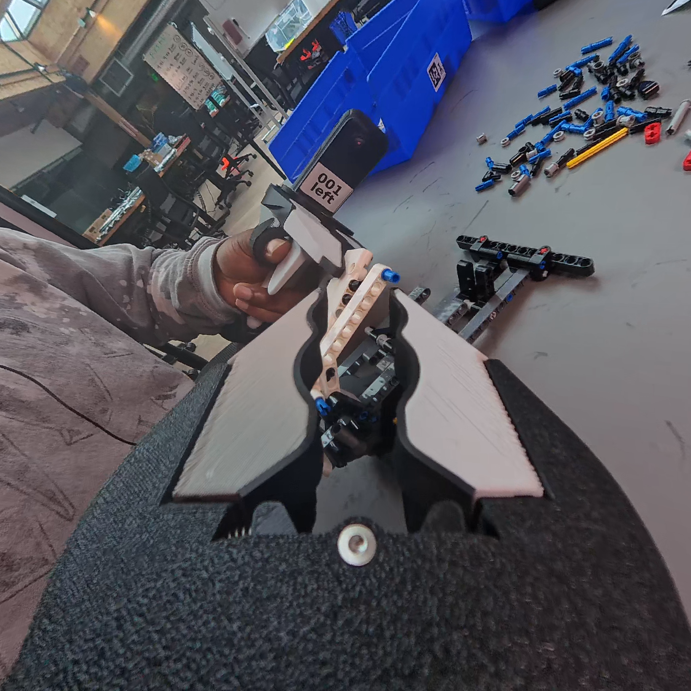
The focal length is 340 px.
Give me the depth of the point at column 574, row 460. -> 6.8 cm
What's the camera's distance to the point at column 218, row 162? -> 424.6 cm
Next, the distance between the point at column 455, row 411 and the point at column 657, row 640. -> 4.4 cm
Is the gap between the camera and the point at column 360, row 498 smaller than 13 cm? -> No
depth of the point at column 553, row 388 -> 17.3 cm
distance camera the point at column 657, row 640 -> 4.6 cm
